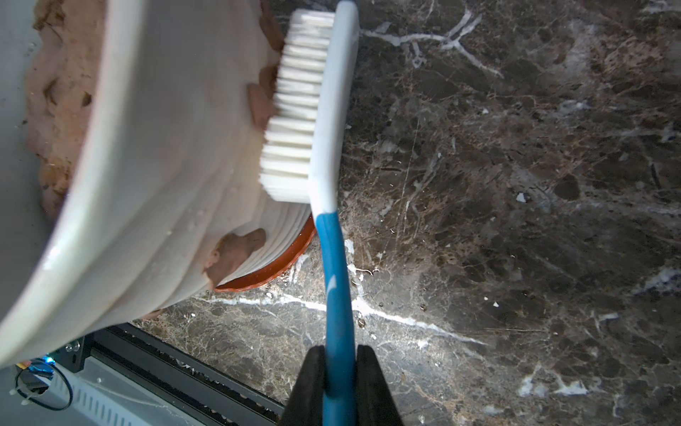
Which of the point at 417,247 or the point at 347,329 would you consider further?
the point at 417,247

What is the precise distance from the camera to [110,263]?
6.5 cm

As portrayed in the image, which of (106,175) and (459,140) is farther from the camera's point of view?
(459,140)

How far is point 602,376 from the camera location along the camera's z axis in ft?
0.549

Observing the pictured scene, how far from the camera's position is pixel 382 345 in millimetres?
206

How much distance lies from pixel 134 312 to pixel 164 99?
7.6 cm

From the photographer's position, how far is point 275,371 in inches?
9.15

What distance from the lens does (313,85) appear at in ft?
0.323

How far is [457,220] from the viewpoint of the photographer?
0.191 m

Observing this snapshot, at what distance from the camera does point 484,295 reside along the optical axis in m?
0.186

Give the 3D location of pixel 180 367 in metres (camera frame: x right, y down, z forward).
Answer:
(-0.175, 0.153, 0.265)

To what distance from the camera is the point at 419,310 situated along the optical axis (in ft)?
0.651

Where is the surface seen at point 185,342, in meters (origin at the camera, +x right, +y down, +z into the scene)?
(-0.166, 0.125, 0.260)

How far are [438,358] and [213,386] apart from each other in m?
0.229

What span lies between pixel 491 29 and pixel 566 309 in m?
0.203

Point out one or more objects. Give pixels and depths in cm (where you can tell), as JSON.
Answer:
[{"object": "brush", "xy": [325, 110], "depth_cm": 8.9}, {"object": "white ribbed ceramic pot", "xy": [176, 130]}]

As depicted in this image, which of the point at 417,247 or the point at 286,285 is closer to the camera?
the point at 417,247

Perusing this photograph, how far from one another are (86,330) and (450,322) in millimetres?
212
